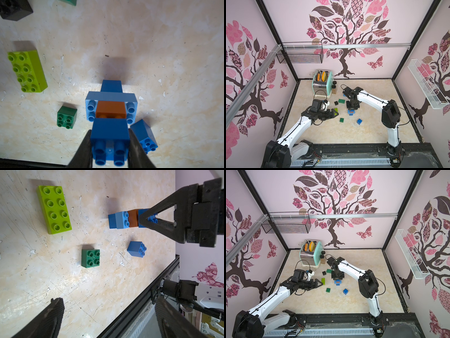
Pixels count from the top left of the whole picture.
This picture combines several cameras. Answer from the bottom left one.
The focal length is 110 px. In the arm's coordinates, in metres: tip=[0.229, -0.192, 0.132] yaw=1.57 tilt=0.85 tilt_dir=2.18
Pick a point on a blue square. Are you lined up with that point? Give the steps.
Blue square: pixel (137, 251)
Going straight down, the gripper lands at: (60, 273)
Error right in the image ~ 0.190 m
Error up in the image ~ 0.027 m
Image right, in the arm's axes = (cos(yaw), sin(yaw)) = (cos(1.57), sin(1.57)) = (0.001, 1.000)
Image up, in the arm's axes = (-sin(yaw), cos(yaw)) = (-1.000, 0.001)
Move = error right * image right + error up * image up = 0.190 * (0.001, 1.000) + 0.027 * (-1.000, 0.001) = (-0.027, 0.190) m
Target = tip + move = (0.229, -0.192) + (-0.027, 0.190) = (0.202, -0.002) m
Distance to move = sqrt((-0.027)**2 + 0.190**2) = 0.192 m
Lined up (within 0.02 m)? 0.192 >= 0.02, so no
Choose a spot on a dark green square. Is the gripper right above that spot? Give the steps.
Dark green square: pixel (90, 257)
Going straight down, the gripper lands at: (60, 273)
Error right in the image ~ 0.049 m
Error up in the image ~ 0.023 m
Image right, in the arm's axes = (cos(yaw), sin(yaw)) = (cos(1.57), sin(1.57)) = (0.001, 1.000)
Image up, in the arm's axes = (-sin(yaw), cos(yaw)) = (-1.000, 0.001)
Move = error right * image right + error up * image up = 0.049 * (0.001, 1.000) + 0.023 * (-1.000, 0.001) = (-0.023, 0.049) m
Target = tip + move = (0.229, -0.192) + (-0.023, 0.049) = (0.206, -0.143) m
Distance to move = sqrt((-0.023)**2 + 0.049**2) = 0.054 m
Lined up (within 0.02 m)? 0.054 >= 0.02, so no
